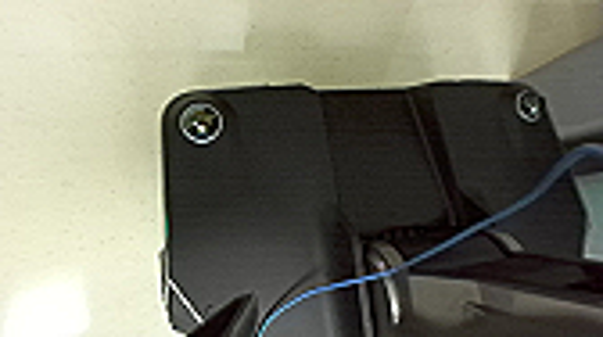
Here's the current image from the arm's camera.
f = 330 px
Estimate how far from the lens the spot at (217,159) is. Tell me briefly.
Looks like 432 mm.

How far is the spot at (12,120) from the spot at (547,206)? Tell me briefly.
Roughly 989 mm in a straight line.

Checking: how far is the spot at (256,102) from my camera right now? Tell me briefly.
Around 462 mm.

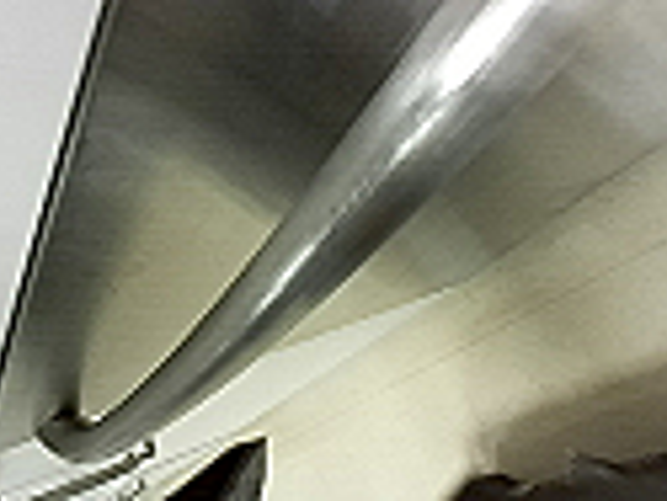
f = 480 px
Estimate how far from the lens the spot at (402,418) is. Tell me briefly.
Looks like 1112 mm.

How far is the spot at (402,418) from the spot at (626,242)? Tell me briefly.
Roughly 621 mm in a straight line.

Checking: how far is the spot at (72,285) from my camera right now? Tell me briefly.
Around 222 mm.

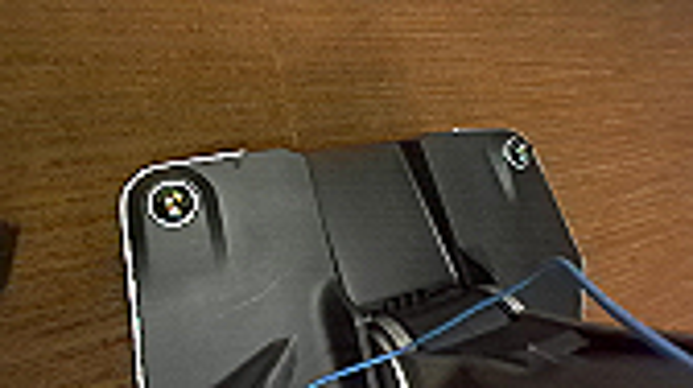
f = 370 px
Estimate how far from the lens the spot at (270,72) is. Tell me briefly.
Looks like 805 mm.

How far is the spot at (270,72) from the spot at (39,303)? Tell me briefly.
Roughly 585 mm in a straight line.

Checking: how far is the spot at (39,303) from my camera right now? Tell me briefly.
Around 599 mm.

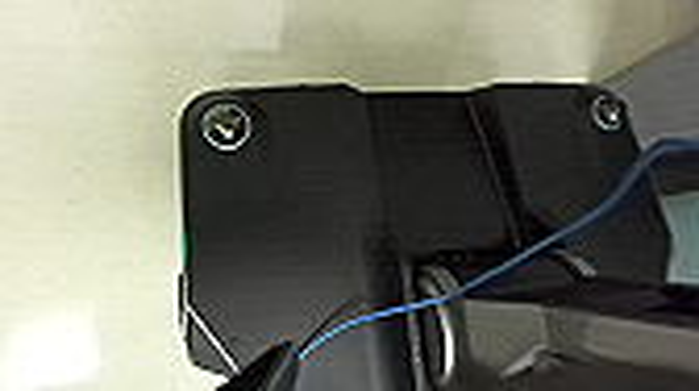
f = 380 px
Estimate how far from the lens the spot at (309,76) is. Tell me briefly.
Looks like 766 mm.

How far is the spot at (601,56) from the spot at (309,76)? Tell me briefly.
Roughly 757 mm in a straight line.

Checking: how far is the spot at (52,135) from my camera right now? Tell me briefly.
Around 653 mm.

